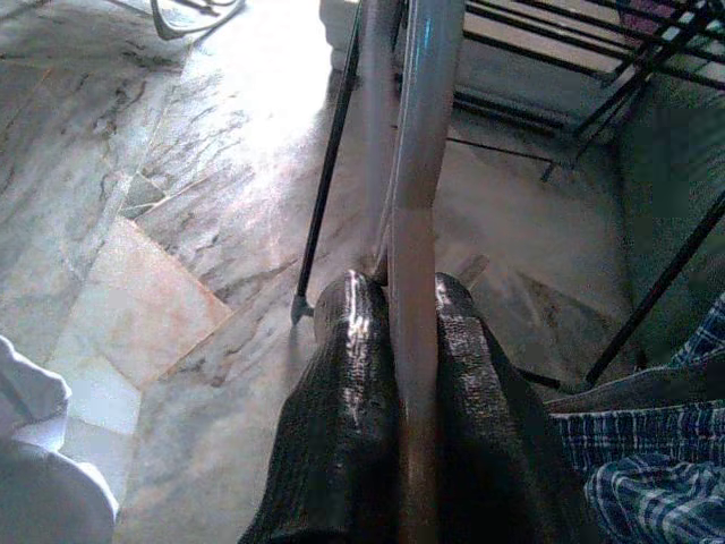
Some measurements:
Which of the surface at [175, 81] or the surface at [450, 433] is the shorter distance from the camera? Format: JSON

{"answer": "surface at [450, 433]"}

Between the surface at [126, 99] and the surface at [425, 244], what's closest to the camera? Format: JSON

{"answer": "surface at [425, 244]"}

I need to know: is the surface at [162, 90] over 70 cm from the camera? Format: JSON

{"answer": true}

Between the surface at [344, 256] and the surface at [335, 48], which is nearer the lens? Format: JSON

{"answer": "surface at [344, 256]"}

Calculate the distance from the surface at [335, 48] to the surface at [425, 244]. In cm, please. Roughly is fine. Format: JSON

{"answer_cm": 121}

How much is the distance from the surface at [162, 90] to the surface at [450, 433] (cm)? Roughly is fine. Format: JSON

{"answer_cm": 117}

